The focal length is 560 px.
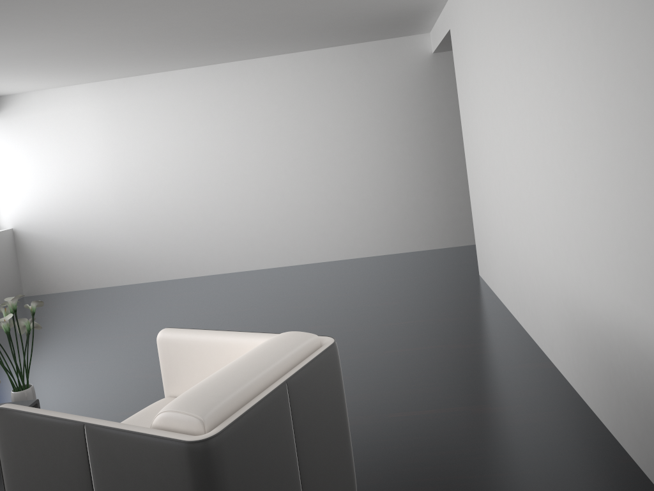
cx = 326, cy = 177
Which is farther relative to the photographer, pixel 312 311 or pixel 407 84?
pixel 407 84

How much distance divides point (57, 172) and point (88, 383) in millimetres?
3862

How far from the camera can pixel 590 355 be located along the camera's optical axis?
2.50 metres

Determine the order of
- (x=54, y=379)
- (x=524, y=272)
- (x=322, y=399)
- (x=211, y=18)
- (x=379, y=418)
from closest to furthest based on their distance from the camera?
1. (x=322, y=399)
2. (x=379, y=418)
3. (x=524, y=272)
4. (x=54, y=379)
5. (x=211, y=18)

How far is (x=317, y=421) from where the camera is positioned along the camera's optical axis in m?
1.83

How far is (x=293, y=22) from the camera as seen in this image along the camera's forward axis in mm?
5064

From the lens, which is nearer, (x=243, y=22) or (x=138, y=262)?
(x=243, y=22)

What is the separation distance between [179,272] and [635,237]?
5.80 m

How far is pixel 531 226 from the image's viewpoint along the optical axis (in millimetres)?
3194

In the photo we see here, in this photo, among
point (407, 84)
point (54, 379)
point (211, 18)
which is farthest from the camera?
point (407, 84)

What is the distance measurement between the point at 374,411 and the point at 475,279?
2.51 meters

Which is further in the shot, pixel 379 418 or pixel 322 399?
pixel 379 418

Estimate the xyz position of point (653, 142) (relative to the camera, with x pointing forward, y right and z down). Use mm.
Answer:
(1708, 990, -106)

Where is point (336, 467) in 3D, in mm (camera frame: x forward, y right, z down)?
(1908, 31, 982)

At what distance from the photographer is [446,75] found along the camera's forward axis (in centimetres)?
648

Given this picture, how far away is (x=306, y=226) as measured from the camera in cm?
671

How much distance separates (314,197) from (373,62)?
173 cm

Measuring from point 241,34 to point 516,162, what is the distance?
2.98 meters

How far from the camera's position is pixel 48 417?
1678 millimetres

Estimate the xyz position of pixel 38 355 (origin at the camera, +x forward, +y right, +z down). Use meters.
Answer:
(4.51, -2.31, 1.42)

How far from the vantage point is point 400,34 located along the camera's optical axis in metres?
6.31

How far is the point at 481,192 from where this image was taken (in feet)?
15.0

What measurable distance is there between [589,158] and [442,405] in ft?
4.65
